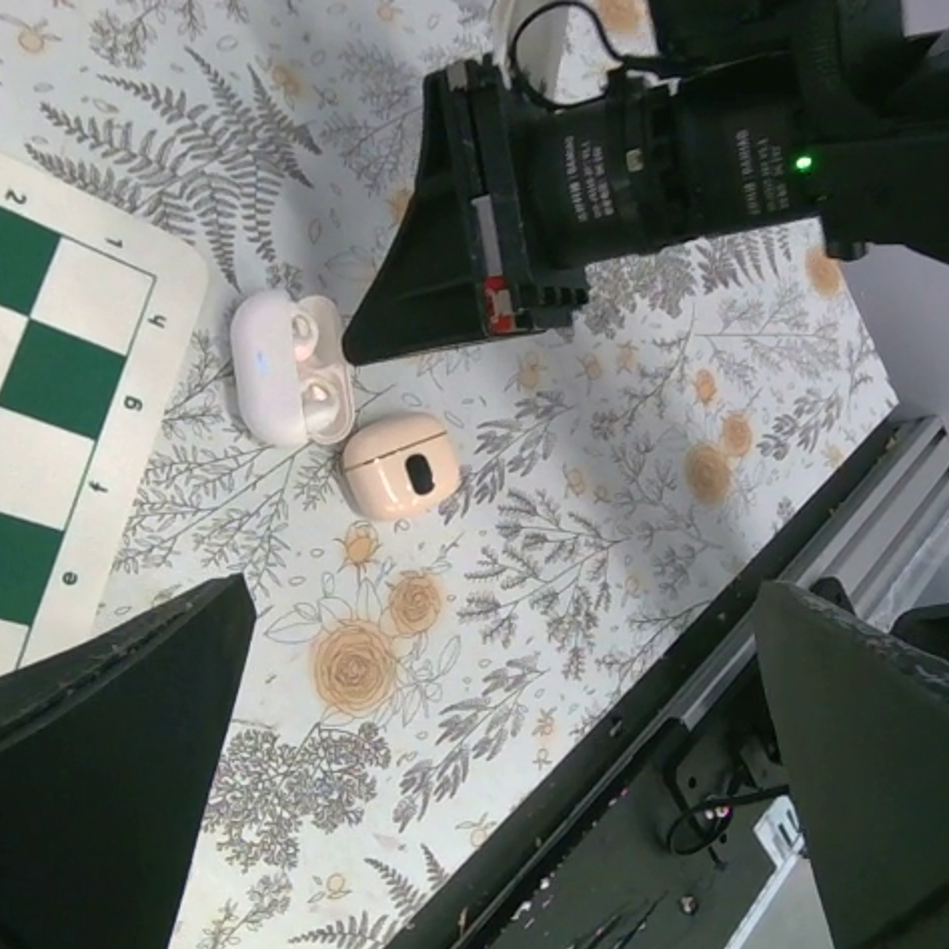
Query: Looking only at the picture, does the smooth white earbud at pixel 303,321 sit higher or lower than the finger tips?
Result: higher
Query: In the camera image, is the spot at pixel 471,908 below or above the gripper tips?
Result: below
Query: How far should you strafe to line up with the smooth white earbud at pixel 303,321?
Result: left 8.9 cm
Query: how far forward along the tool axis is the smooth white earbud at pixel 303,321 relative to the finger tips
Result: 21.8 cm
